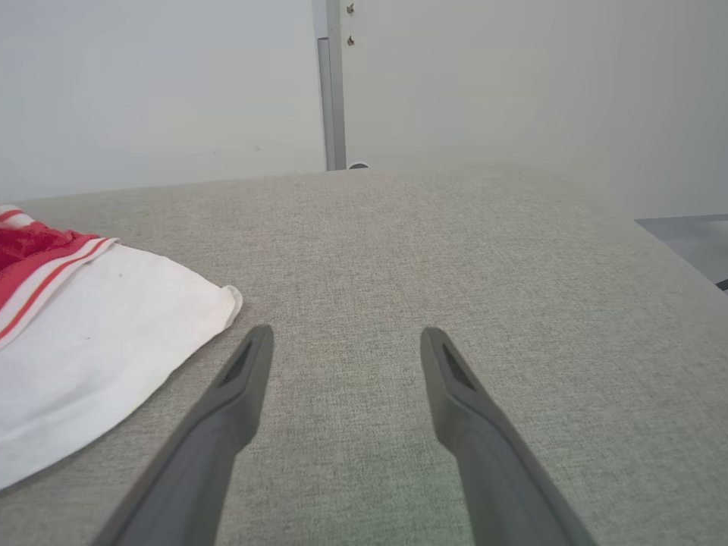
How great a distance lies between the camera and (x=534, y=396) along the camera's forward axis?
170 millimetres

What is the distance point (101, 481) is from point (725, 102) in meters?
0.952

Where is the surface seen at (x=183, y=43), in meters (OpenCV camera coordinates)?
(-0.228, -0.291, 0.449)

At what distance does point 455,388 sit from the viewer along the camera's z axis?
0.084 metres

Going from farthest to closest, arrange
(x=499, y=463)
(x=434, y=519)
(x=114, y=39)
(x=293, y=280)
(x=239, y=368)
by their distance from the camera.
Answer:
(x=114, y=39) → (x=293, y=280) → (x=434, y=519) → (x=239, y=368) → (x=499, y=463)

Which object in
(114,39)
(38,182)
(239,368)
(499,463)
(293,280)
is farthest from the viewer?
(38,182)

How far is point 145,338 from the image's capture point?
6.94 inches

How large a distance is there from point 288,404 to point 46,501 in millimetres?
97

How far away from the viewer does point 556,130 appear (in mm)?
632

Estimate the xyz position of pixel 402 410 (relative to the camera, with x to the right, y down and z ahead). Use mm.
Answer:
(16, 59, 161)

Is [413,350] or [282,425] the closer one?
[282,425]

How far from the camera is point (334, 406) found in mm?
161

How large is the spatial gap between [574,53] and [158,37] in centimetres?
58.1

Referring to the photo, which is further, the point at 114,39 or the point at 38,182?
the point at 38,182

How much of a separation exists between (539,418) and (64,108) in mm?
641

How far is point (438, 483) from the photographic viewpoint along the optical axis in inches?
5.54

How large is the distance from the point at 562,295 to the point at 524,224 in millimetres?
80

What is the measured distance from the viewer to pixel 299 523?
0.129m

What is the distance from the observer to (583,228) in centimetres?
29.1

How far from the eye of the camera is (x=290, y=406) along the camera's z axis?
16.0cm

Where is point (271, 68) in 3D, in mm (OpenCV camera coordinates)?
(-125, -275, 488)

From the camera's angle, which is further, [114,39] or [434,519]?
[114,39]

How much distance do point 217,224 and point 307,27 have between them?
0.342 metres
